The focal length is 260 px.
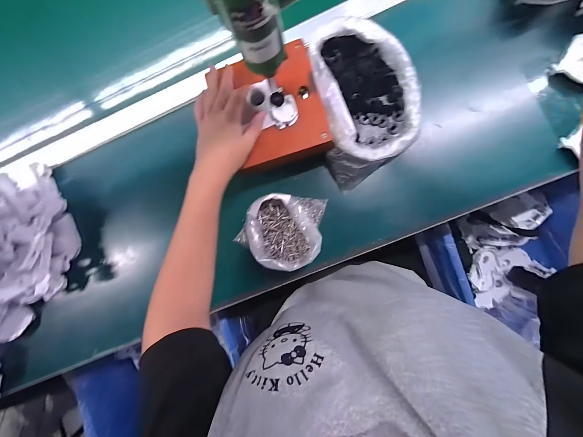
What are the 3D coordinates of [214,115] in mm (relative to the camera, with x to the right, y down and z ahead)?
(-96, -128, 318)

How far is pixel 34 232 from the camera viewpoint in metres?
0.420

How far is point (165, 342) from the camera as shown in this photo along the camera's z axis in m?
0.285

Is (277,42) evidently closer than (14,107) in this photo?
Yes

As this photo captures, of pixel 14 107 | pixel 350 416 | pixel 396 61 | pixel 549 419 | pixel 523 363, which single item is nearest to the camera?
pixel 549 419

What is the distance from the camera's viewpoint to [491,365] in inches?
7.92

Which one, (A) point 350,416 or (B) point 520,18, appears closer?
(A) point 350,416

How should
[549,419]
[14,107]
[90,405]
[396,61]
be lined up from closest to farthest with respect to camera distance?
[549,419] → [396,61] → [90,405] → [14,107]

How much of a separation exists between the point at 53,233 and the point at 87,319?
0.534ft

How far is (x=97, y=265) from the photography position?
0.461 meters

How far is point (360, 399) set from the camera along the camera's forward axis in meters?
0.227

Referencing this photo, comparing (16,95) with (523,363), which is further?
(16,95)

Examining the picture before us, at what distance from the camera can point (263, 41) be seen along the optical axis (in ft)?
0.724

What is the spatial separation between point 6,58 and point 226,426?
5.237 ft

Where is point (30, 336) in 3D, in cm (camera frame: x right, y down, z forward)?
(-46.2, 20.9, 45.3)

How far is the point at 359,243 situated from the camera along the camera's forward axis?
41.6 cm

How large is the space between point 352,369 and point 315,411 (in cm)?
4.9

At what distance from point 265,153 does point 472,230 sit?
2.299 ft

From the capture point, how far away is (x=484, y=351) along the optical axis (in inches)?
8.31

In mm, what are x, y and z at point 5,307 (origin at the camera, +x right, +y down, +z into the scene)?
(-460, 142, 410)

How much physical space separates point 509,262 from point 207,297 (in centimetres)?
85.5

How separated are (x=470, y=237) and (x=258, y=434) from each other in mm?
770

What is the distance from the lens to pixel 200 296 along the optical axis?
12.90 inches
